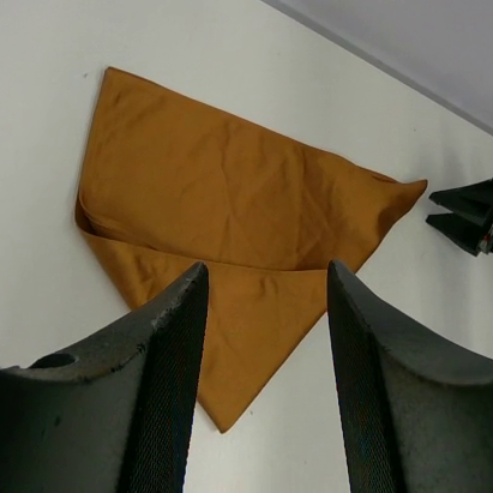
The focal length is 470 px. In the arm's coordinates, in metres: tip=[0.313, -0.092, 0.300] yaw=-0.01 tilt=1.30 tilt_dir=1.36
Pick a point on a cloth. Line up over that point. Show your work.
Cloth: pixel (187, 184)
Going straight down, the gripper lands at: (58, 335)
Error right in the image ≈ 0.101 m
Error up in the image ≈ 0.154 m
Image right, in the arm's axes = (cos(yaw), sin(yaw)) = (cos(-0.01), sin(-0.01)) = (1.000, -0.010)
Image up, in the arm's axes = (-sin(yaw), cos(yaw)) = (0.010, 1.000)
Move = error right × image right + error up × image up = 0.101 × (1.000, -0.010) + 0.154 × (0.010, 1.000) = (0.103, 0.153) m
Target = tip + move = (0.313, -0.092) + (0.103, 0.153) = (0.416, 0.061) m
Length of the move = √(0.103² + 0.153²) = 0.184 m
Already lined up (within 0.02 m)? 0.184 ≥ 0.02, so no
